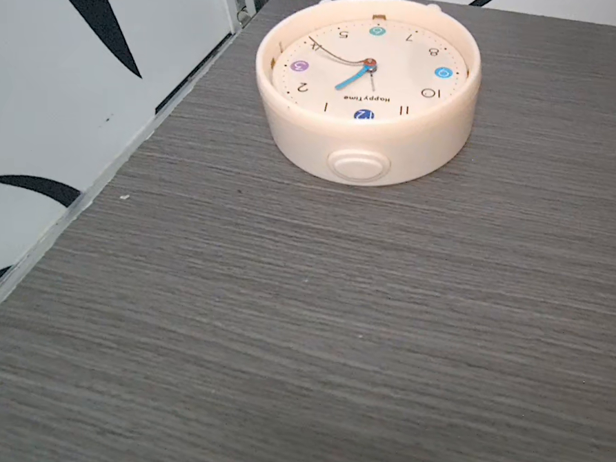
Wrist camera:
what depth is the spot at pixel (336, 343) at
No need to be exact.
19 cm
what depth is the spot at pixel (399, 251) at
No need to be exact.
22 cm
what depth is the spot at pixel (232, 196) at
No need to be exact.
26 cm
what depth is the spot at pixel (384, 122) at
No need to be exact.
22 cm
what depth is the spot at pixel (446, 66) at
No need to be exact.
26 cm
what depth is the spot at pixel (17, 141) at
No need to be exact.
31 cm
